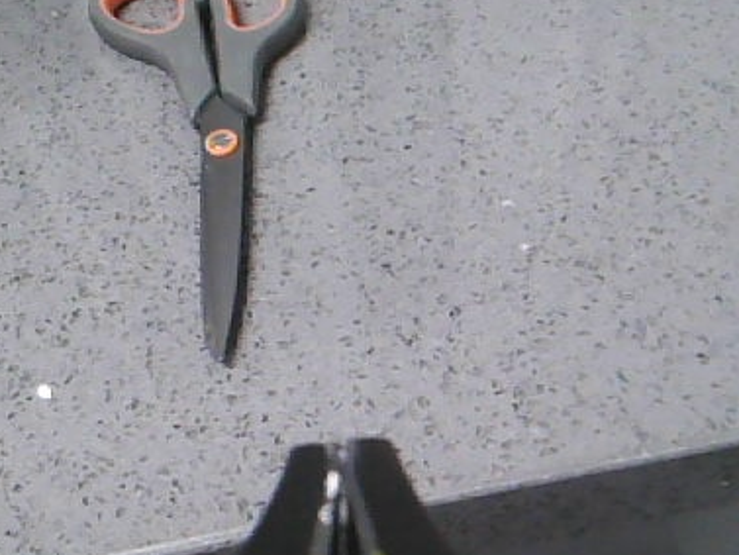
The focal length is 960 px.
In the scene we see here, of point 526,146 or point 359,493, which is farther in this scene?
point 526,146

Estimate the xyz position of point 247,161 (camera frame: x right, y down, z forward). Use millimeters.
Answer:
(-40, -38, 310)

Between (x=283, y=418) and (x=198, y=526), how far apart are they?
3.5 cm

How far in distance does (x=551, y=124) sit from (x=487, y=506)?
13.3cm

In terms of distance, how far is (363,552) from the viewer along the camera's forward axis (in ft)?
0.29

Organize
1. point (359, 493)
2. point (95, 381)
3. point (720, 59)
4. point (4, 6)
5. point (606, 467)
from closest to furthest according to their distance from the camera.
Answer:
point (359, 493) < point (606, 467) < point (95, 381) < point (720, 59) < point (4, 6)

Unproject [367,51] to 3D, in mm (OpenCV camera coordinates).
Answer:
(-1, -82, 346)

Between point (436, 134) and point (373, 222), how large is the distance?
4.3 centimetres

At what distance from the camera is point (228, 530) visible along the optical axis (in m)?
0.23

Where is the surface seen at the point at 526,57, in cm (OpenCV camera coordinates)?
(5.5, -7.7, 33.7)

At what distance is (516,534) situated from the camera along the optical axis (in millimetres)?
256

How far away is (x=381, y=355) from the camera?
0.26 m

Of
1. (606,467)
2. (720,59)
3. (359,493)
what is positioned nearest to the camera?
(359,493)

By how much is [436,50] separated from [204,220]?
0.11 metres

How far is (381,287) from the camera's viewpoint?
10.95 inches

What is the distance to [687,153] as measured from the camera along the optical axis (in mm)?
302

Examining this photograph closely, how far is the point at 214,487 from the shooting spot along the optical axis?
9.54 inches

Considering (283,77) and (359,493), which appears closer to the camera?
(359,493)

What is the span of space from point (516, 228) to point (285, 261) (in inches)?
2.75

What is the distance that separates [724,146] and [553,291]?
80 mm

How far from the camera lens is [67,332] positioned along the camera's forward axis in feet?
0.91

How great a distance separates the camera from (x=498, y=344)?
263 millimetres

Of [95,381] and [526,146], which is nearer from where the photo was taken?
[95,381]
